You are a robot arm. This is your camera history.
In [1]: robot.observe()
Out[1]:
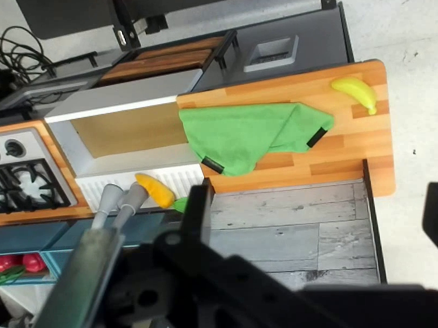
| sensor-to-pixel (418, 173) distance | 54.9 inches |
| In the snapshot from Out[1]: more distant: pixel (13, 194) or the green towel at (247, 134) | pixel (13, 194) |
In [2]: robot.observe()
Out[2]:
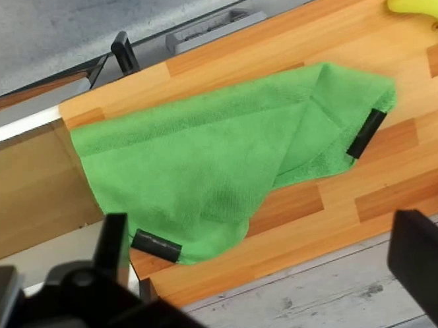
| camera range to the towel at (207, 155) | 16.7 inches |
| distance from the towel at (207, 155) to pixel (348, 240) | 6.8 inches |
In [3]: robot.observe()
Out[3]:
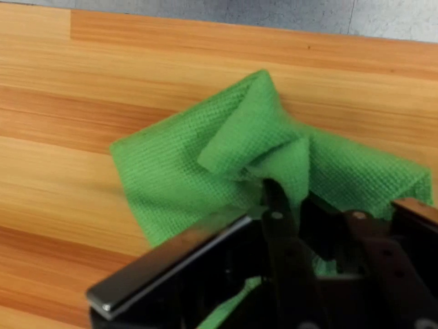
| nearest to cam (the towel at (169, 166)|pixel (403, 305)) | pixel (403, 305) |
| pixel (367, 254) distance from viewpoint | 3.7 inches |
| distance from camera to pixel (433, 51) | 5.9 inches |
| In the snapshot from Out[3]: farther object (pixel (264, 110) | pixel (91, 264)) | pixel (91, 264) |
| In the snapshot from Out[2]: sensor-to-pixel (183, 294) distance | 19.1 inches |
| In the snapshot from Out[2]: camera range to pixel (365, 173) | 18.5 inches |
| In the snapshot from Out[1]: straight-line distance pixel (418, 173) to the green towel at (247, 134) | 36.5 inches |
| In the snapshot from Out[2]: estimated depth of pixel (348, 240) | 19.2 inches |
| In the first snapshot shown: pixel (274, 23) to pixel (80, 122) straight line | 23.5 inches |
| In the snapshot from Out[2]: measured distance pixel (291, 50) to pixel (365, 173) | 5.4 inches |
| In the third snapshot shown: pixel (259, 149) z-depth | 5.9 inches |
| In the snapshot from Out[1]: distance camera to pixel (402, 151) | 53.6 inches |
